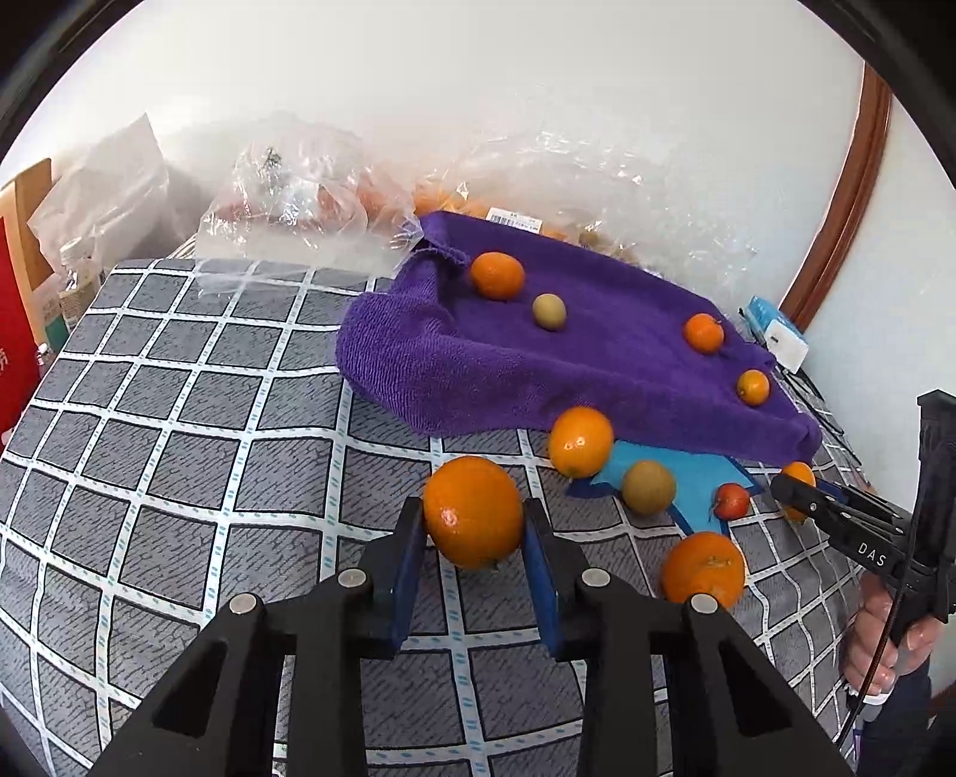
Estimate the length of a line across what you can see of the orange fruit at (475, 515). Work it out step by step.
Real span ≈ 3.4 cm
Edges: (447, 462), (499, 560)
Apparent span = sqrt((499 - 447)^2 + (560 - 462)^2) = 111 px
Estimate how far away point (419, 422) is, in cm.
15.4
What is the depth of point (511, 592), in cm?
12.1
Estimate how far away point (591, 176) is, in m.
0.36
